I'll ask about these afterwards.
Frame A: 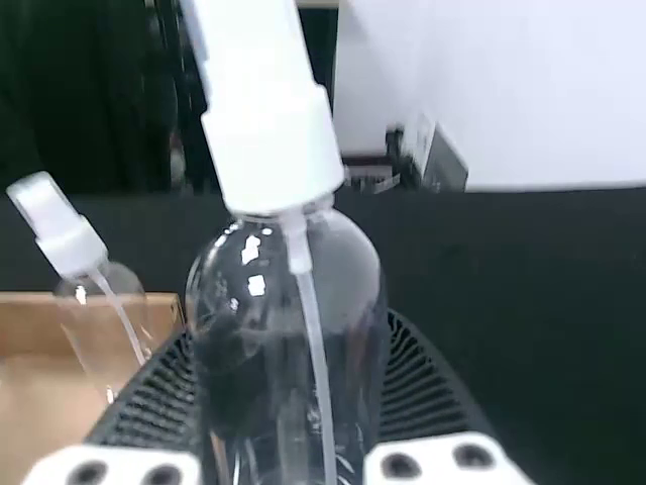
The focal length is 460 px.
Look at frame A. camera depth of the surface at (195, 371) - 101 millimetres
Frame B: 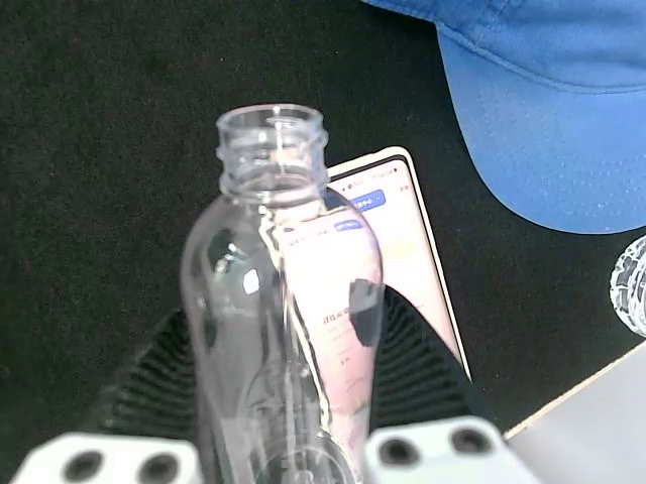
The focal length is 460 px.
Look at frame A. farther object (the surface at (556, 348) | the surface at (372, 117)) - the surface at (372, 117)
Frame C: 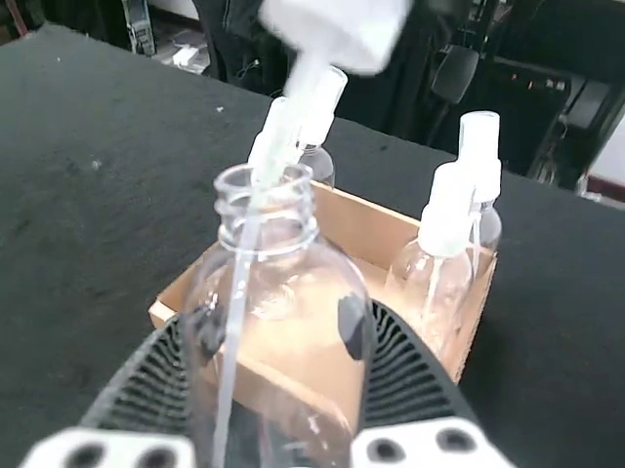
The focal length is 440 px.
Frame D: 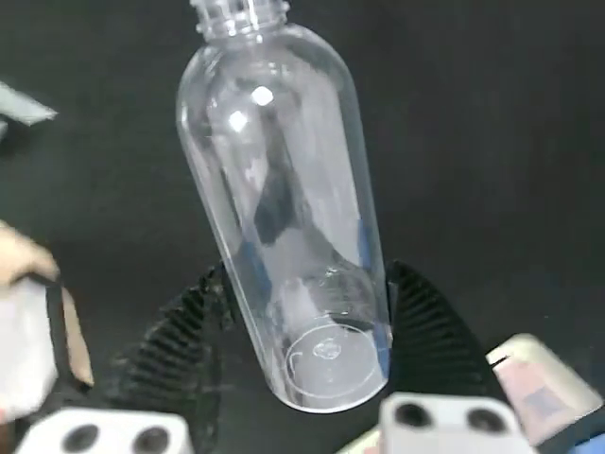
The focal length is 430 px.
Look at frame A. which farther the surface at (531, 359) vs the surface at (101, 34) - the surface at (101, 34)
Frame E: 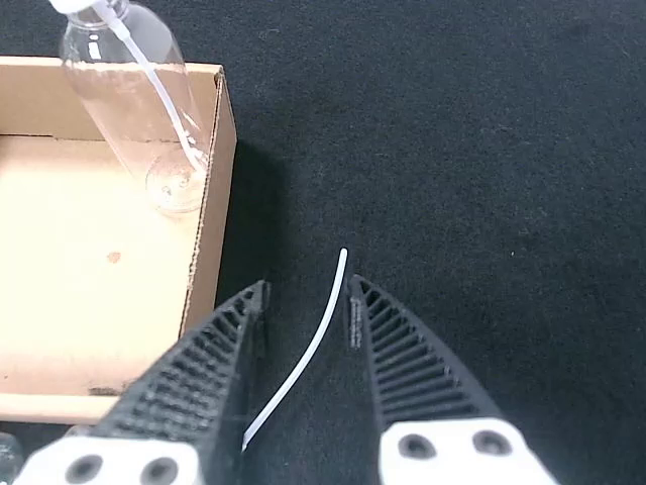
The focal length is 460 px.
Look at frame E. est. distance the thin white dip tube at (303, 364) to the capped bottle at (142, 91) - 125 millimetres
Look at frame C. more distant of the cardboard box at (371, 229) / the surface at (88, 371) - the cardboard box at (371, 229)
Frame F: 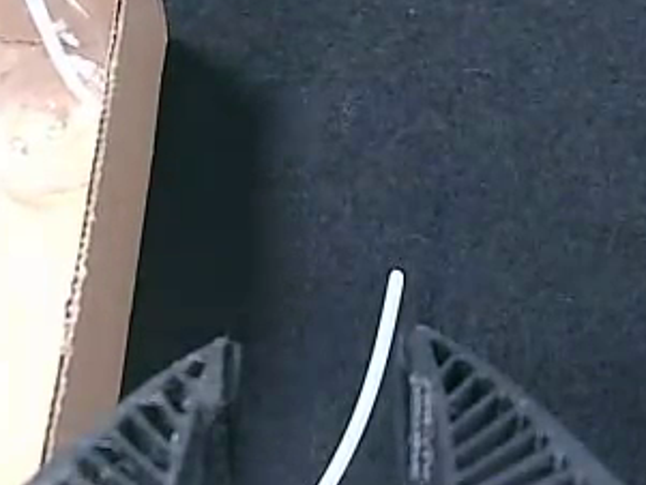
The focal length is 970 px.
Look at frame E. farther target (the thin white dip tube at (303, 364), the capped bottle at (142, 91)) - the thin white dip tube
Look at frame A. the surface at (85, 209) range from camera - 384 millimetres
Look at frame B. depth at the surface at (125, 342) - 203 millimetres
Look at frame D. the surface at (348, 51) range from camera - 156 millimetres
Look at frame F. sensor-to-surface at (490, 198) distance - 227 millimetres
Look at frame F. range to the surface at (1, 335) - 217 millimetres
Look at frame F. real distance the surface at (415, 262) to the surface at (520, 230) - 26 millimetres
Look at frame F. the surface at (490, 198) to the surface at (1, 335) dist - 115 millimetres
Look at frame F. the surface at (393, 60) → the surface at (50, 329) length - 106 millimetres
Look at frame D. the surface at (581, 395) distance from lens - 234 millimetres
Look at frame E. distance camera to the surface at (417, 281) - 212 millimetres
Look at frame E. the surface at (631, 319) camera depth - 201 millimetres
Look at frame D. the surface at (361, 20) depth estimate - 152 millimetres
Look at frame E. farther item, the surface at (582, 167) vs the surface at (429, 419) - the surface at (582, 167)
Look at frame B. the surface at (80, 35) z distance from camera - 182 millimetres
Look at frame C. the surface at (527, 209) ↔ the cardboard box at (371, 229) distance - 175 millimetres
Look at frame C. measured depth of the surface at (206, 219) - 399 millimetres
